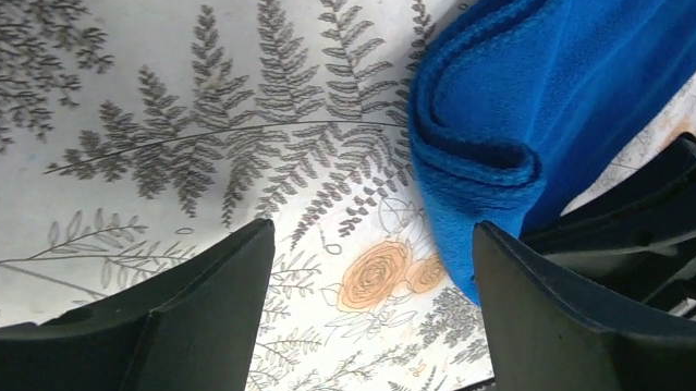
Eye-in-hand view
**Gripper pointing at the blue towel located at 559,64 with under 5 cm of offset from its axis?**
No

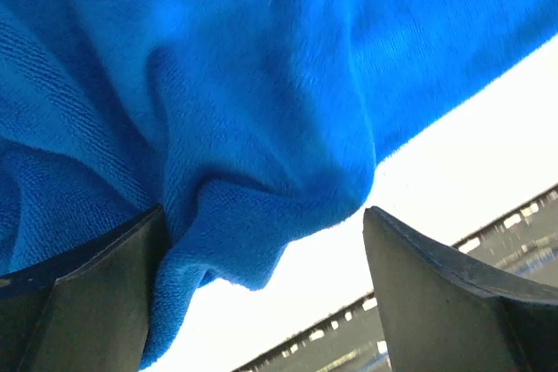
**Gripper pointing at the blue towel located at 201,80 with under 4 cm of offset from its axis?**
No

